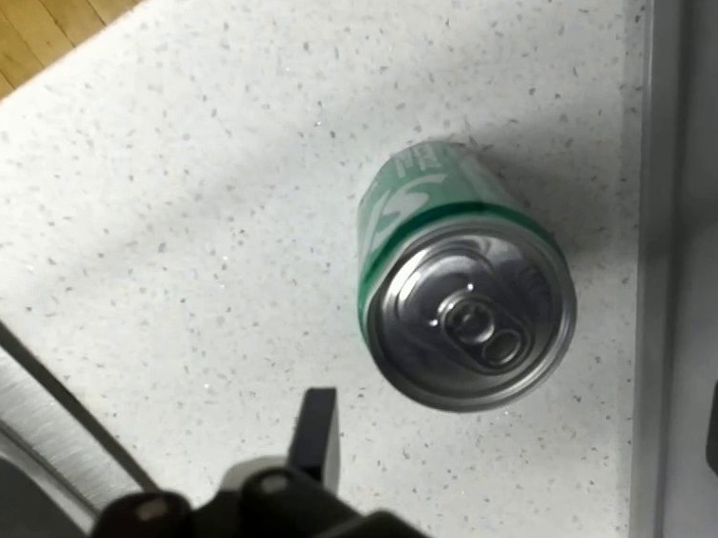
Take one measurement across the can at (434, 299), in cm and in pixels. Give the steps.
Actual size: about 5.2 cm
Endpoints: (373, 357), (526, 213)
Apparent size = sqrt((526 - 373)^2 + (357 - 213)^2) = 210 px
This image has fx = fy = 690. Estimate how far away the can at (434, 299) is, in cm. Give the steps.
Depth = focal length * actual size / apparent size = 690 * 5.2 / 210 = 17.1 cm
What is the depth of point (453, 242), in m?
0.17
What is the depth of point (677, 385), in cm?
30.1
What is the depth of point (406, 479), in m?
0.32
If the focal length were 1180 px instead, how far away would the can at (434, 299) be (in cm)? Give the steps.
Depth = focal length * actual size / apparent size = 1180 * 5.2 / 210 = 29.2 cm
